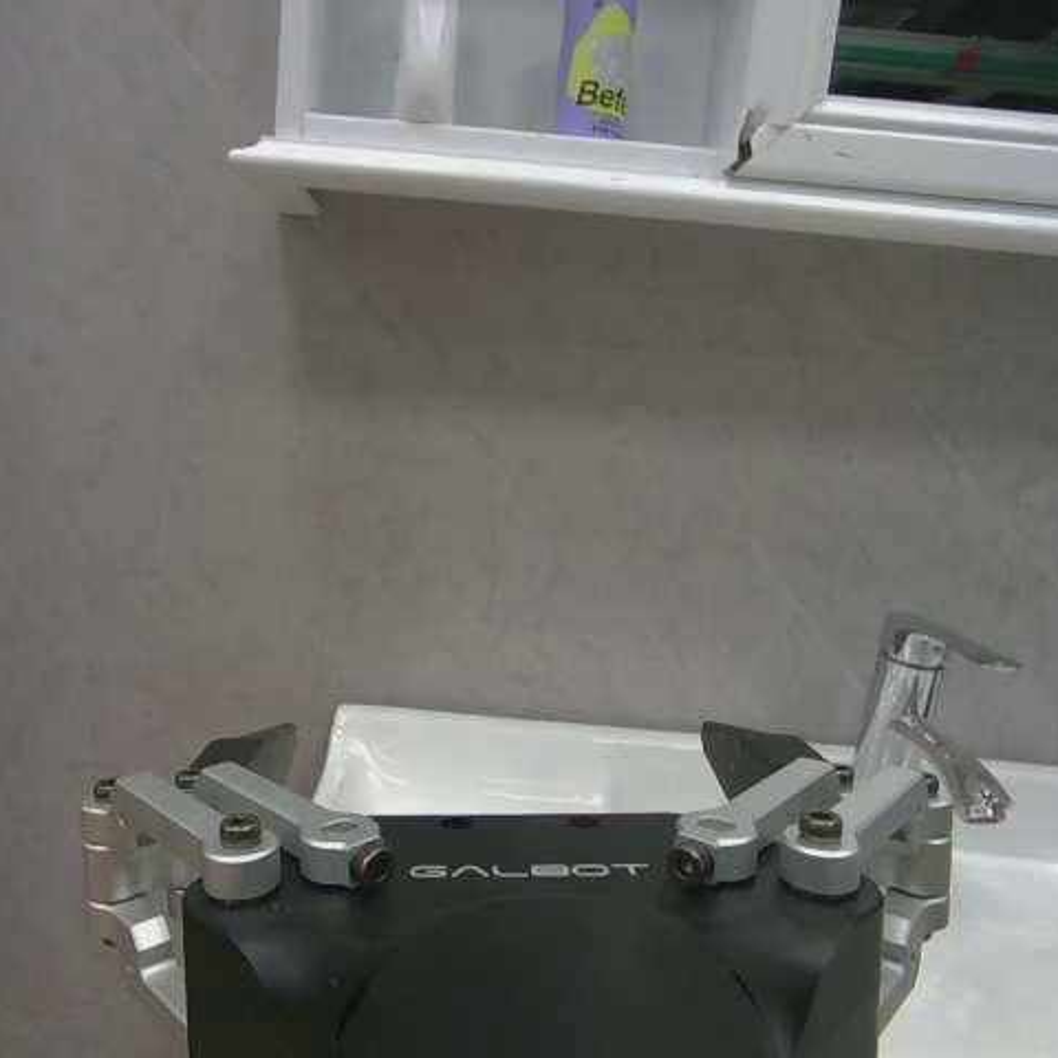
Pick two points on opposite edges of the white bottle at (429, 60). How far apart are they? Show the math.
Physical size ~ 3.3 cm
Endpoints: (399, 59), (454, 62)
Size in pixels = sqrt((454 - 399)**2 + (62 - 59)**2) = 55 px
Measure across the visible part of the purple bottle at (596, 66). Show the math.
Physical size ~ 4.2 cm
Endpoints: (560, 63), (628, 70)
Size in pixels = sqrt((628 - 560)**2 + (70 - 63)**2) = 68 px
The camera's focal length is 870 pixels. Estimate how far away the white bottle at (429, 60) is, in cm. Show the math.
Distance from the camera = focal length * physical size / size in pixels = 870 * 3.3 / 55 = 52.2 cm
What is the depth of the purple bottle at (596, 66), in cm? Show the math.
Distance from the camera = focal length * physical size / size in pixels = 870 * 4.2 / 68 = 53.7 cm
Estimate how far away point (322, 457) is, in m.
0.65
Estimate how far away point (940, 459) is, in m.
0.64
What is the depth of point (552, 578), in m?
0.66
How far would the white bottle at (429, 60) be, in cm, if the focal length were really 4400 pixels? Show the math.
Distance from the camera = focal length * physical size / size in pixels = 4400 * 3.3 / 55 = 264.0 cm
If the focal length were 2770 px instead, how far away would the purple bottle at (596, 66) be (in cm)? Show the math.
Distance from the camera = focal length * physical size / size in pixels = 2770 * 4.2 / 68 = 171.1 cm
